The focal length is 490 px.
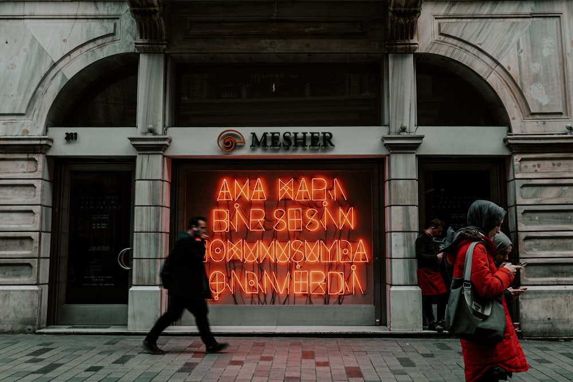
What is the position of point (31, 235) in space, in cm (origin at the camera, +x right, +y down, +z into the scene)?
(-436, 77, 838)

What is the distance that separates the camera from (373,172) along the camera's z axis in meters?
8.88

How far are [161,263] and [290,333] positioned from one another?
97.5 inches

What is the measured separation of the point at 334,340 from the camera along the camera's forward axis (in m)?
7.83

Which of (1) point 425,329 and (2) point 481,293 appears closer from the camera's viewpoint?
(2) point 481,293

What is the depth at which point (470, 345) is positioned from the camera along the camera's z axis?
11.8ft

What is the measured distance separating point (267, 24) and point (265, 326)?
5.35 meters

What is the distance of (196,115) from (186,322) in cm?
377

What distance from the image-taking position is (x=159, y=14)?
8.41 meters

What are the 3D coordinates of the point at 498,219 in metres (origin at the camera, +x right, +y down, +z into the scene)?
(1.60, 0.21, 3.68)

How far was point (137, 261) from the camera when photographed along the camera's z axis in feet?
27.2

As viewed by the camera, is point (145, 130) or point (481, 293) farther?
point (145, 130)

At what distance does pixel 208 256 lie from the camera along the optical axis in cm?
894

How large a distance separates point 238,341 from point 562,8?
26.1 ft

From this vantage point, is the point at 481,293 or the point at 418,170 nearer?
the point at 481,293

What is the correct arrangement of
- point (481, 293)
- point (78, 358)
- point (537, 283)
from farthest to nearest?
point (537, 283) > point (78, 358) > point (481, 293)

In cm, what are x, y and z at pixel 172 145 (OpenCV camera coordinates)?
(-201, -80, 861)

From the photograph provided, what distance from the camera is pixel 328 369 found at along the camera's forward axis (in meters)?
5.99

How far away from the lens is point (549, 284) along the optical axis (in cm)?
809

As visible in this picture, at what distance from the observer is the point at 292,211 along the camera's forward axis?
8.94 m

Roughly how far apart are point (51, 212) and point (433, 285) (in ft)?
22.1

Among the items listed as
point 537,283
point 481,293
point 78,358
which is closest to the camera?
point 481,293

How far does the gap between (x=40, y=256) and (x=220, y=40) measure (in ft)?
16.1
